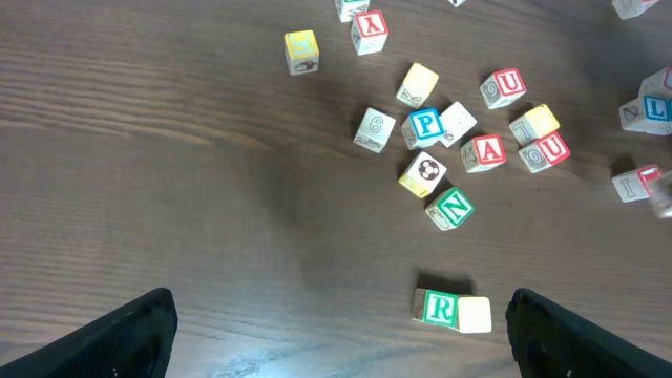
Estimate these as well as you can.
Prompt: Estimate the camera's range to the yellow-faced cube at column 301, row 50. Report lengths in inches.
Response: 13.4 in.

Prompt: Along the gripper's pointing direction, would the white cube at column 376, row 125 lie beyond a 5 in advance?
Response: Yep.

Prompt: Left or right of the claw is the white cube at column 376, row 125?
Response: Right.

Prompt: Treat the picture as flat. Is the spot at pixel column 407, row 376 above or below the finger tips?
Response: Below.

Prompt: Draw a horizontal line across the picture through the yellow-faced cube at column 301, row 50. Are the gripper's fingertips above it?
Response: Nope.

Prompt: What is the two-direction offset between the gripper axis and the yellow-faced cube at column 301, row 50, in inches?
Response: Left by 1.4 in, then up by 1.8 in.

